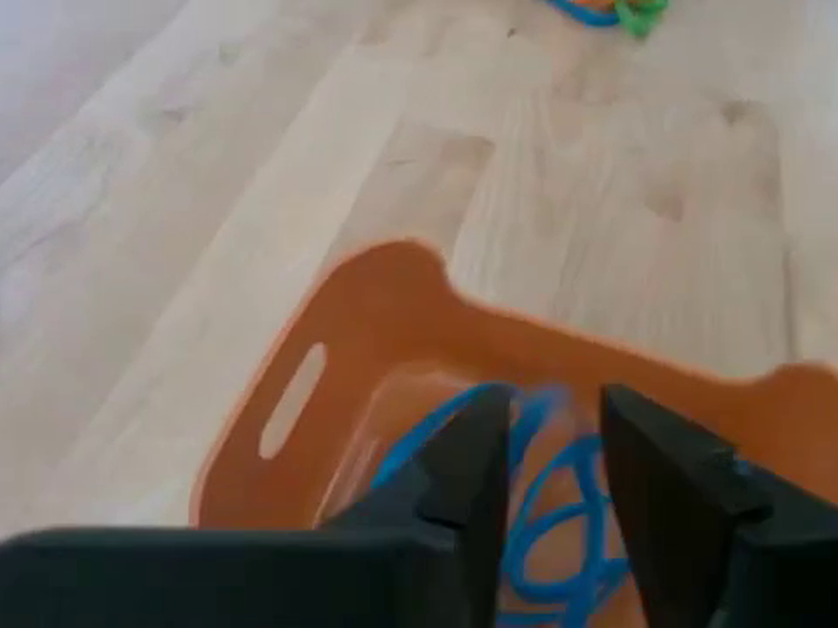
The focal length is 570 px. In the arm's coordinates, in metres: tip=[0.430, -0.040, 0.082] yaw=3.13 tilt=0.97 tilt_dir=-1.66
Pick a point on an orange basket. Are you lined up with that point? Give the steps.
Orange basket: at (412, 342)
Going straight down, the gripper lands at: (504, 528)
Error right in the image ~ -0.033 m
Error up in the image ~ 0.056 m
Image right, in the arm's axes = (cos(yaw), sin(yaw)) = (cos(3.13), sin(3.13)) = (-1.000, 0.012)
Image up, in the arm's axes = (-sin(yaw), cos(yaw)) = (-0.012, -1.000)
Move = error right * image right + error up * image up = -0.033 * (-1.000, 0.012) + 0.056 * (-0.012, -1.000) = (0.032, -0.056) m
Target = tip + move = (0.430, -0.040) + (0.032, -0.056) = (0.462, -0.096) m
Distance to move = sqrt(0.032**2 + (-0.056)**2) = 0.064 m
Lined up (within 0.02 m)? 0.064 >= 0.02, so no
